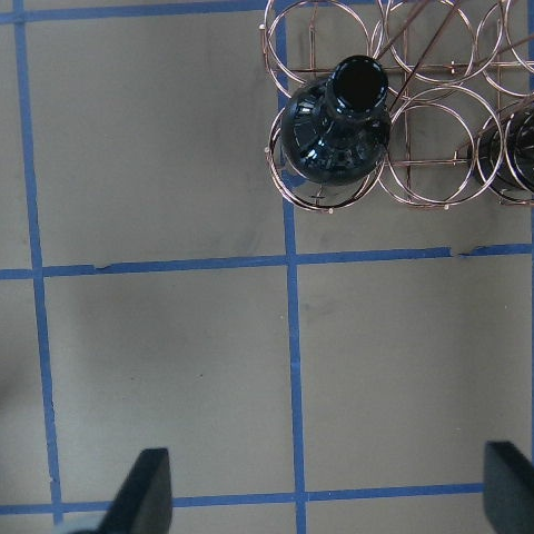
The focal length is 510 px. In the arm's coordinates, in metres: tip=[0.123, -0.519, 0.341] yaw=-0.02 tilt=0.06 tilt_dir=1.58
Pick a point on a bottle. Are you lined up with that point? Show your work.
Bottle: at (320, 150)
Spot straight below the gripper: (299, 316)
Offset right in the image: about 0.011 m
Offset up in the image: about 0.125 m
Image right, in the arm's axes = (cos(yaw), sin(yaw)) = (cos(-0.02), sin(-0.02)) = (1.000, -0.020)
Image up, in the arm's axes = (-sin(yaw), cos(yaw)) = (0.020, 1.000)
Move = offset right * image right + offset up * image up = 0.011 * (1.000, -0.020) + 0.125 * (0.020, 1.000) = (0.013, 0.125) m
New position = tip + move = (0.123, -0.519) + (0.013, 0.125) = (0.136, -0.394) m
Length of the move = sqrt(0.013^2 + 0.125^2) = 0.126 m
Lined up (within 0.02 m)? 0.126 >= 0.02, so no
